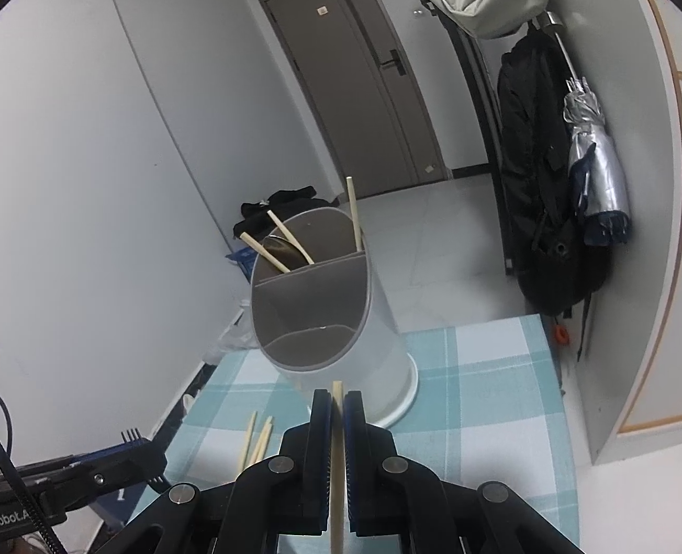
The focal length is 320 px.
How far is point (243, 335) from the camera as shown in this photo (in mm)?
1078

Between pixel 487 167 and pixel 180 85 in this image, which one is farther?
pixel 487 167

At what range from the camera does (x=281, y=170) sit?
1967 millimetres

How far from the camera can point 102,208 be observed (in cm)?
85.9

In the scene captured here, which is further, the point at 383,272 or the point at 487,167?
the point at 487,167

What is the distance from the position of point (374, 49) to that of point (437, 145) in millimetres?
876

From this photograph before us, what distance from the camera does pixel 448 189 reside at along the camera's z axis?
2.134 metres

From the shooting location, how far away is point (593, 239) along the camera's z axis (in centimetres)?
32.9

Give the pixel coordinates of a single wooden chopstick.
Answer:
(336, 504)

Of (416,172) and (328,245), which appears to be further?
(416,172)

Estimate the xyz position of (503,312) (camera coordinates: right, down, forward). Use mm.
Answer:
(512, 99, 918)

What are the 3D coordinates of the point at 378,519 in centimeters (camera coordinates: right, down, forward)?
(0.8, 5.3, 5.6)

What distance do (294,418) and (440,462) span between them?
16.0 centimetres

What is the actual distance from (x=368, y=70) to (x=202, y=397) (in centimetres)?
241.5

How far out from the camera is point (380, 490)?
0.214 feet

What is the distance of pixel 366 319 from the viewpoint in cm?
21.6

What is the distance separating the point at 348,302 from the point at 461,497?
19.9cm

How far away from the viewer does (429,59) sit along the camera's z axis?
6.115ft

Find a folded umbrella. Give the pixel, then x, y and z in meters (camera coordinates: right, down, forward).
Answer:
(591, 164), at (0.301, -0.149, 0.286)
